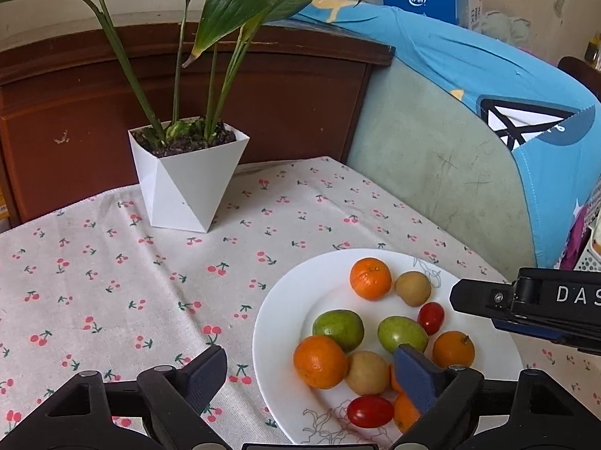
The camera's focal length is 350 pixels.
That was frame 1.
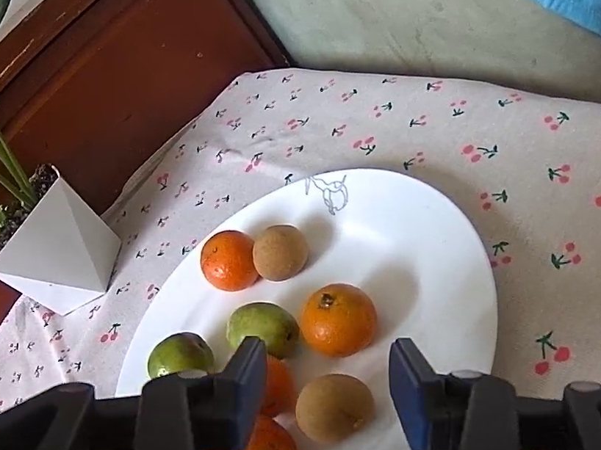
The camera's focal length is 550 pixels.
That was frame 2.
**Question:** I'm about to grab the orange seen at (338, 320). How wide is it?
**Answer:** 3.2 cm.

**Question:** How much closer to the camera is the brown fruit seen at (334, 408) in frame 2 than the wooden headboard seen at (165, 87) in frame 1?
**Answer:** 7.6 cm.

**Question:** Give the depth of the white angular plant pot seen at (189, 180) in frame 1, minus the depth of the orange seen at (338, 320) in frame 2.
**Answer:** 4.3 cm.

